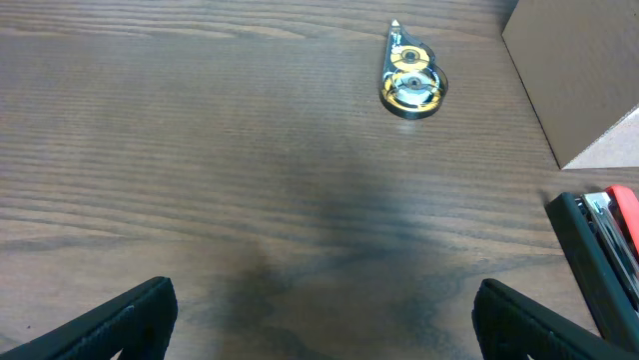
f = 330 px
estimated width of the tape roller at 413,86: 4.5 cm
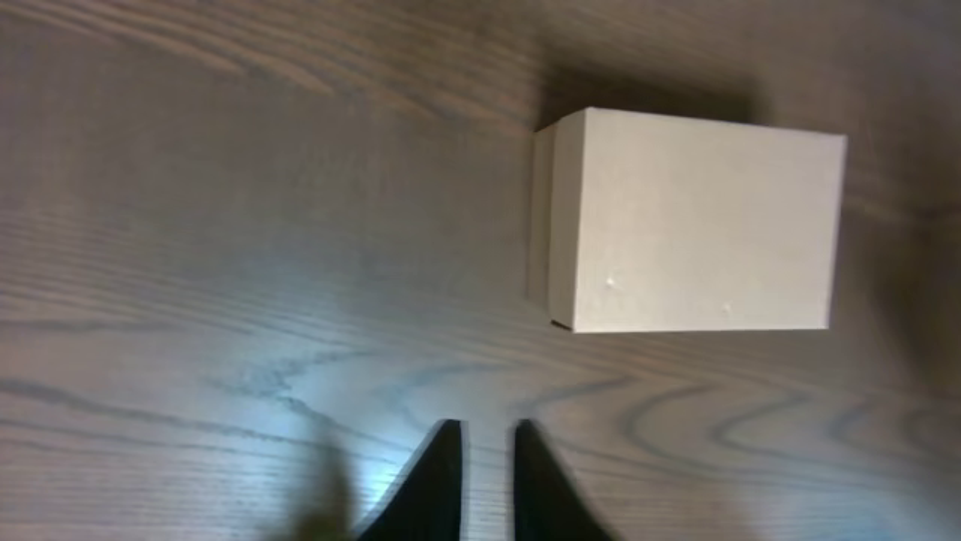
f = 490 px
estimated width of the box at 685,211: 13.3 cm
